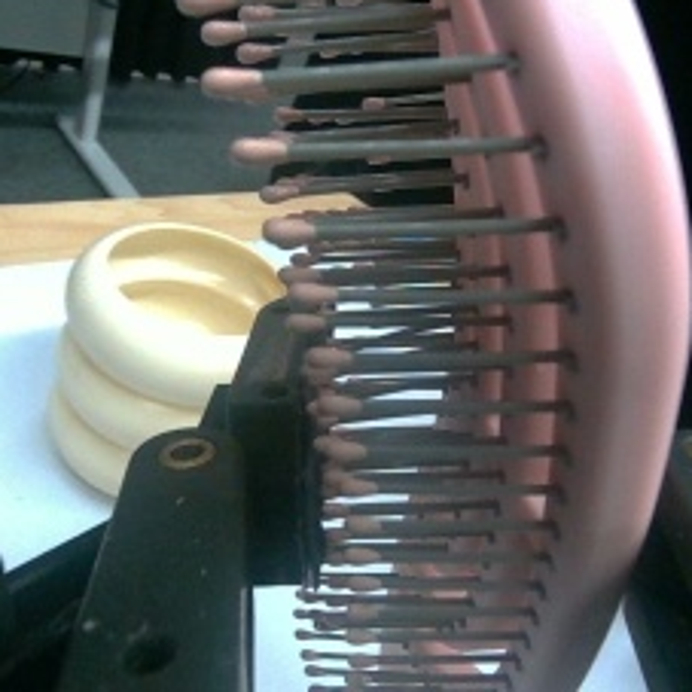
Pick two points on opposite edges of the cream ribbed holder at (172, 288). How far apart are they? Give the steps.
Actual size ≈ 11.8 cm
Opposite edges: (68, 459), (206, 233)
Apparent size = √((206 − 68)² + (459 − 233)²) = 265 px
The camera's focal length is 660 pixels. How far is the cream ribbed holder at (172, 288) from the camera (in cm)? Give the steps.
Distance = focal length × actual size ÷ apparent size = 660 × 11.8 ÷ 265 = 29.4 cm
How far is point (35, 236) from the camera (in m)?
0.455
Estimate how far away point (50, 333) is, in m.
0.362
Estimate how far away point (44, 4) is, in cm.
154.4
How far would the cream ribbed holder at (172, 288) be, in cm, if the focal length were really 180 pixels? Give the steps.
Distance = focal length × actual size ÷ apparent size = 180 × 11.8 ÷ 265 = 8.0 cm
